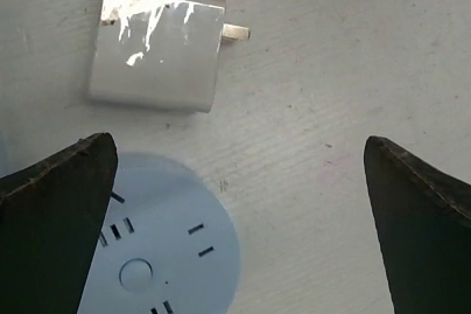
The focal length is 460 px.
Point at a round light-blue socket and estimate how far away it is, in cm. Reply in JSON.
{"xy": [153, 266], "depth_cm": 21.2}
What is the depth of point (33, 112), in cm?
21.8
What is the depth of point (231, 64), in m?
0.248
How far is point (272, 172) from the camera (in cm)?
25.9
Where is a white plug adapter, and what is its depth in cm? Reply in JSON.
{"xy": [157, 43], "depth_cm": 20.7}
